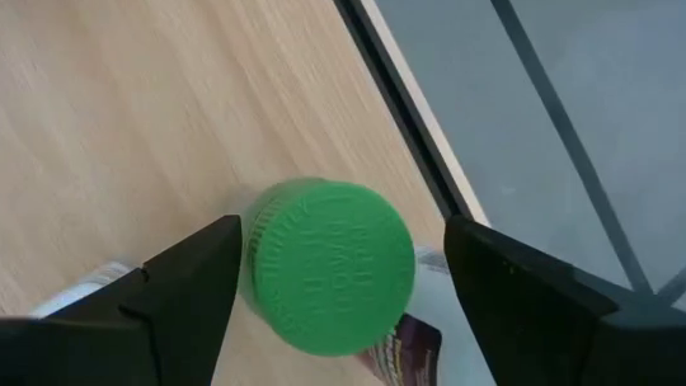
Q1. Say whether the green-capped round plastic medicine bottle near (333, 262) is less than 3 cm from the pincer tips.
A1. yes

